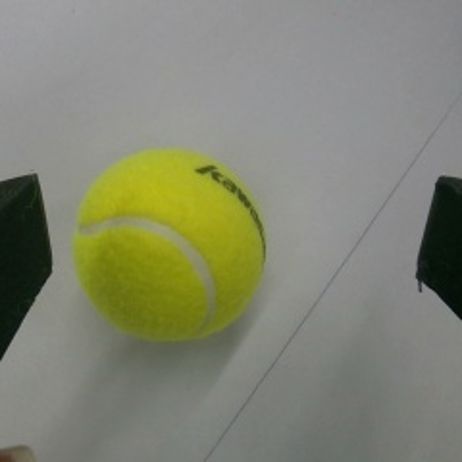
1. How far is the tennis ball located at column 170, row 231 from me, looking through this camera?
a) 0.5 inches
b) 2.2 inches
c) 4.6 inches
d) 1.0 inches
c
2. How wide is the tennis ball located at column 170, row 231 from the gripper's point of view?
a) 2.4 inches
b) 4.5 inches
a
